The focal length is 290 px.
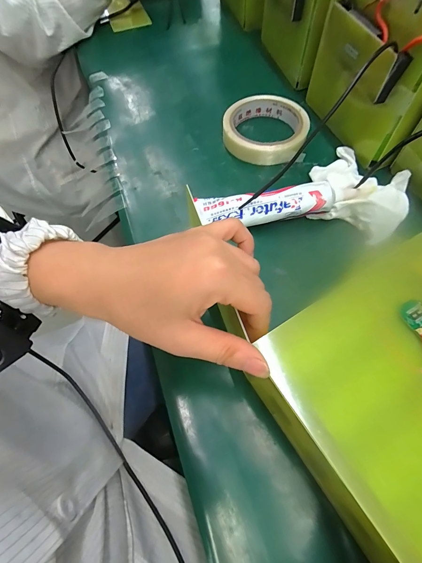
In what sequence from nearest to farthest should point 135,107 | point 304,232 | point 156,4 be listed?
point 304,232 → point 135,107 → point 156,4

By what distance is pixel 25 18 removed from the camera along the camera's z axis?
40.6 centimetres

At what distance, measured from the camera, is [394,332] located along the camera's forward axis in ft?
0.547

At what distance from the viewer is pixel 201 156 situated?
353 millimetres

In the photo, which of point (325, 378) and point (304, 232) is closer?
point (325, 378)

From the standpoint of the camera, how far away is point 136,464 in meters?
0.351

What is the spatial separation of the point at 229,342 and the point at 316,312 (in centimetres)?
5.7

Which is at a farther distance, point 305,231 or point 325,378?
point 305,231

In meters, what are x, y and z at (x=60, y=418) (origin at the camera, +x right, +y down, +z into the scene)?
(-0.157, 0.143, 0.303)

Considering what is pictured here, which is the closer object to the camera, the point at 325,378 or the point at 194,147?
the point at 325,378

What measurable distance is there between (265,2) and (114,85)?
24.7cm

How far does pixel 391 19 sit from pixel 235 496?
0.390 meters

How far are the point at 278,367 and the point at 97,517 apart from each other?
234mm

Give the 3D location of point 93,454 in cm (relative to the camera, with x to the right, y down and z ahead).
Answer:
(-11.4, 16.8, 28.3)

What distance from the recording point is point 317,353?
0.546 feet

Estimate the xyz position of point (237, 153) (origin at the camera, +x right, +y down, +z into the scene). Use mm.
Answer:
(31, -151, 344)

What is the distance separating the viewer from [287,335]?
171 millimetres

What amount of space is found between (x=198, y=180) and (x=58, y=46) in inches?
13.93

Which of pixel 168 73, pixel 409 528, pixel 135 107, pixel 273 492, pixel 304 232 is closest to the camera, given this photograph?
pixel 409 528

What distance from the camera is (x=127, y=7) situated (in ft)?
1.657

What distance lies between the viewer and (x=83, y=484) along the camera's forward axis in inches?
10.33

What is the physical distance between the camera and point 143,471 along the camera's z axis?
0.347 metres

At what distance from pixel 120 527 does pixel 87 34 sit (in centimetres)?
68.4
